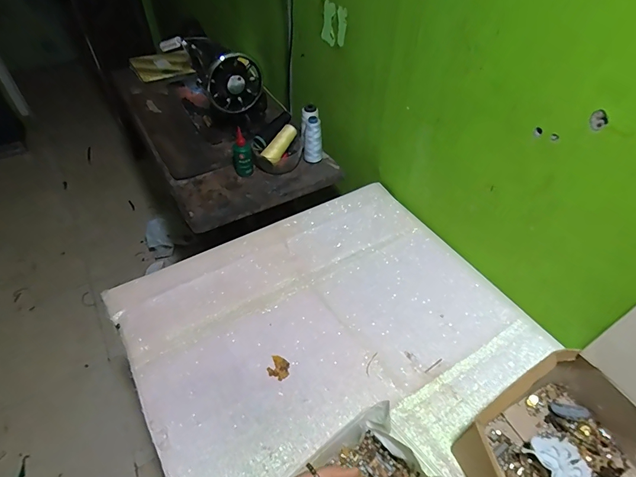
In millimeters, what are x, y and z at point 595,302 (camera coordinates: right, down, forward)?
(391, 90, 540)

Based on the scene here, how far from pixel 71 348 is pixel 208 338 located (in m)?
1.030

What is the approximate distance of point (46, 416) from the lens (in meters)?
1.206

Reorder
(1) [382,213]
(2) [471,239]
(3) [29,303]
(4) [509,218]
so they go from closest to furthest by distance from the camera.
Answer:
1. (4) [509,218]
2. (2) [471,239]
3. (1) [382,213]
4. (3) [29,303]

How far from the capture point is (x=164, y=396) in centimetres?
56.6

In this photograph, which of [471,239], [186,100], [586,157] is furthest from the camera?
[186,100]

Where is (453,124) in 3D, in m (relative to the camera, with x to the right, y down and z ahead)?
(0.231, -0.194, 0.652)

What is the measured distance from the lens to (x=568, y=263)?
22.01 inches

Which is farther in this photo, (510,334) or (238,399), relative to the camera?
(510,334)

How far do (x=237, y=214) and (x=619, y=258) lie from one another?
658 millimetres

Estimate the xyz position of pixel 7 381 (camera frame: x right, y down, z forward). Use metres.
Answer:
(-1.039, 0.479, 1.285)

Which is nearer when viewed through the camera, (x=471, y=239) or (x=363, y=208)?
(x=471, y=239)

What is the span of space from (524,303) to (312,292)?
1.201 feet

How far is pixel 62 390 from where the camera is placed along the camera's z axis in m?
1.263

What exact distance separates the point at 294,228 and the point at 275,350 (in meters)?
0.256

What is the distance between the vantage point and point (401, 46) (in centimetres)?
68.4

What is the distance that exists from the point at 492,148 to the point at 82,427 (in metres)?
1.360

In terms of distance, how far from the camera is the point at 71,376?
1.295m

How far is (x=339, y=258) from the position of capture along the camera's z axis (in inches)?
29.19

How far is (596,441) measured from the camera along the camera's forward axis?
1.654 ft

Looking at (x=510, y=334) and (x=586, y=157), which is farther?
(x=510, y=334)

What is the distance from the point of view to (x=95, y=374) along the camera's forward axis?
1.294 meters

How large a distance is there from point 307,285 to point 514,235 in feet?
1.184
